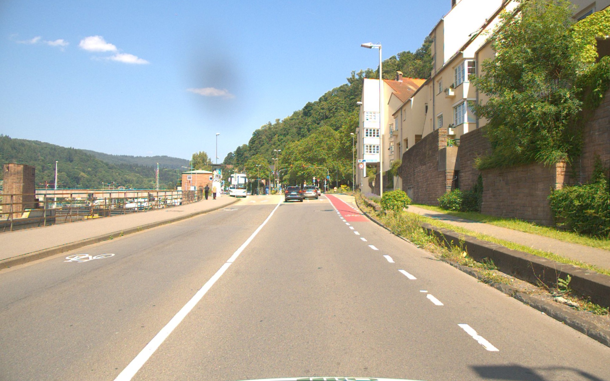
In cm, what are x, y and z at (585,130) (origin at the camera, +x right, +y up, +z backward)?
(834, 164, -1556)

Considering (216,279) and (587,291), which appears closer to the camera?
(587,291)

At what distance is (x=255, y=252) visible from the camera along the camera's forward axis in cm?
1208

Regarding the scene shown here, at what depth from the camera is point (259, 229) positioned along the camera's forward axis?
19.2 metres

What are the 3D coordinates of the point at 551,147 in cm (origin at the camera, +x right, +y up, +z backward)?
(753, 119, -1598)

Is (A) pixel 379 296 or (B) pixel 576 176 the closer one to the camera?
(A) pixel 379 296

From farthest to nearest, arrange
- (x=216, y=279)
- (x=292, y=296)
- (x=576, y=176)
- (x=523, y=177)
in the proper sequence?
(x=523, y=177)
(x=576, y=176)
(x=216, y=279)
(x=292, y=296)

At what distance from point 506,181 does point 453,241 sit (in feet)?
29.2

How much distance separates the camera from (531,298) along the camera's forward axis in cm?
717

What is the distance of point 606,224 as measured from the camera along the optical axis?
42.3 feet

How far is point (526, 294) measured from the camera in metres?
7.32

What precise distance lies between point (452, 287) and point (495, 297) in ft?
2.57

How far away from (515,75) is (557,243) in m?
7.01

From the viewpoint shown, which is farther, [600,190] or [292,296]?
[600,190]

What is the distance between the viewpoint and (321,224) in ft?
67.6

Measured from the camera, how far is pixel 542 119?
16.4 m

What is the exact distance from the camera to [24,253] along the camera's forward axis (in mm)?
11458

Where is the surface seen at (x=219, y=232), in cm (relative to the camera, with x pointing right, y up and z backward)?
(-316, -150, -1794)

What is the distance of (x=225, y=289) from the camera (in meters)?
7.77

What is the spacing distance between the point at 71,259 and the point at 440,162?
2169 cm

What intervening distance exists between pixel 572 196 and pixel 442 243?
415 cm

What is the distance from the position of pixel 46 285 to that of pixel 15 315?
2.29m

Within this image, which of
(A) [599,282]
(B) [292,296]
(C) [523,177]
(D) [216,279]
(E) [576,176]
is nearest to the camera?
(A) [599,282]
